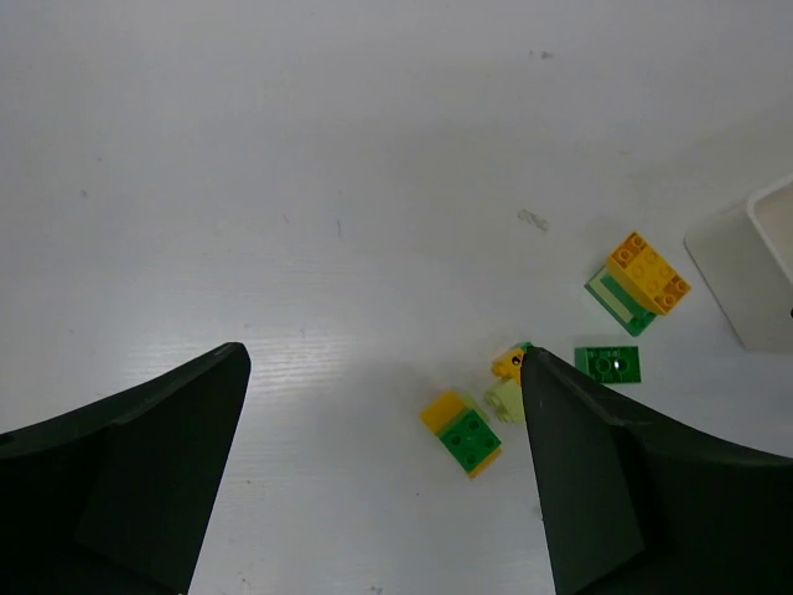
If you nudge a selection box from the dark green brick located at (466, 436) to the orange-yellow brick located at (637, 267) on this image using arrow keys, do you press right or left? right
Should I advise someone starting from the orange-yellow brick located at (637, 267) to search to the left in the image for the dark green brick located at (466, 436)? yes
